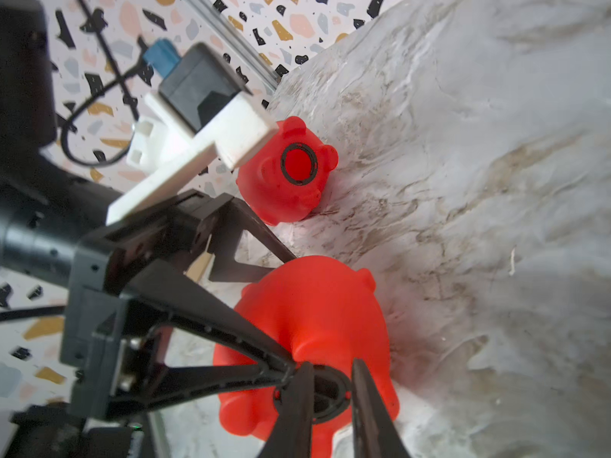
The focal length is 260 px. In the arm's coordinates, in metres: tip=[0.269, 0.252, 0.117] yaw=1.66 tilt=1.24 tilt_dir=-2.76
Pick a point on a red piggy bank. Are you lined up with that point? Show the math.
Red piggy bank: at (282, 178)
Where the gripper would land, going straight down: (441, 403)
Error right in the picture ≈ -0.095 m
Error up in the picture ≈ 0.191 m
Picture right, in the arm's axes = (cos(yaw), sin(yaw)) = (cos(1.66), sin(1.66)) = (-0.089, 0.996)
Picture up, in the arm's axes = (-sin(yaw), cos(yaw)) = (-0.996, -0.089)
Move = error right × picture right + error up × picture up = -0.095 × (-0.089, 0.996) + 0.191 × (-0.996, -0.089) = (-0.182, -0.112) m
Target = tip + move = (0.269, 0.252) + (-0.182, -0.112) = (0.087, 0.140) m
Length of the move = √((-0.182)² + (-0.112)²) = 0.214 m
Lined up (within 0.02 m)? 0.214 ≥ 0.02, so no
